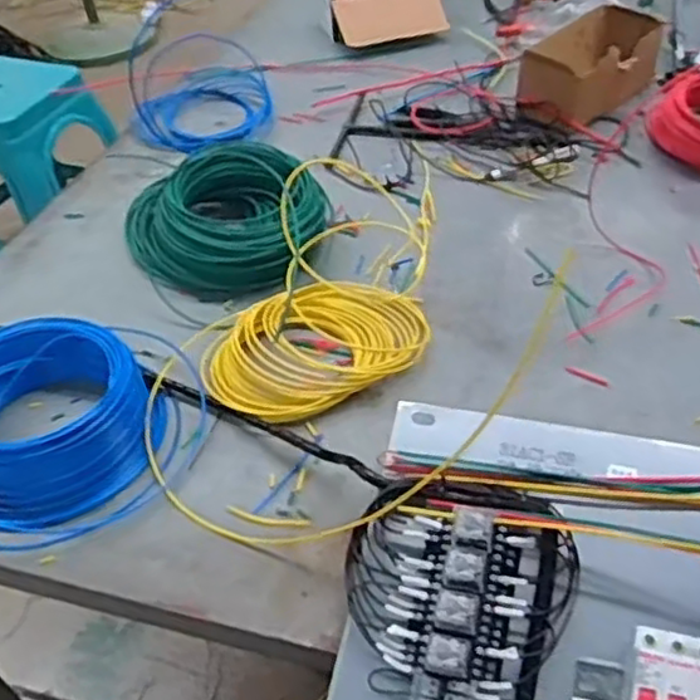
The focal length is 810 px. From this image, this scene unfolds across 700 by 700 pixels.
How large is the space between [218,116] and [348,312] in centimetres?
49.7

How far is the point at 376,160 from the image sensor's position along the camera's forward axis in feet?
3.54

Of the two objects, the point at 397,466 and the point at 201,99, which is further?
the point at 201,99

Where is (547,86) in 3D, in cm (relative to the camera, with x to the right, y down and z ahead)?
(26.7, -35.6, 109.5)

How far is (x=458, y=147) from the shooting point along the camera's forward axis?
1090mm

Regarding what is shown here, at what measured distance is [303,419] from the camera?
0.76m

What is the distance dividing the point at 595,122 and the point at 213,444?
0.74 m

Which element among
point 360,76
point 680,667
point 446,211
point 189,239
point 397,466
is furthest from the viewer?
point 360,76

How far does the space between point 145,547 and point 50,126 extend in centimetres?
140.9

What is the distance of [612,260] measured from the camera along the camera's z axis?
2.963ft

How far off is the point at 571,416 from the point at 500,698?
290 mm

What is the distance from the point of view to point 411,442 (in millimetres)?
661

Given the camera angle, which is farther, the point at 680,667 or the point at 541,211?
the point at 541,211

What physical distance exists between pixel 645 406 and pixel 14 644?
3.415 feet

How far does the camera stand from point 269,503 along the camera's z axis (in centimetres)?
69.8

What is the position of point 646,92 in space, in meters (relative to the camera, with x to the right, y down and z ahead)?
(0.438, -0.379, 1.185)

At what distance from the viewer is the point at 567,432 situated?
641 mm

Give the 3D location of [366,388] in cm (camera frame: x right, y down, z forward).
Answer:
(1.7, 3.9, 79.3)

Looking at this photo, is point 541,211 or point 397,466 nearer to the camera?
point 397,466

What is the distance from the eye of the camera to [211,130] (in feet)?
3.94

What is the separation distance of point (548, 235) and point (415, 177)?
20.7 cm

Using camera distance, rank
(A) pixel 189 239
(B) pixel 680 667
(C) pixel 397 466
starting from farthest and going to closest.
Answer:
(A) pixel 189 239, (C) pixel 397 466, (B) pixel 680 667

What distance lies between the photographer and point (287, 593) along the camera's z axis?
0.64 m
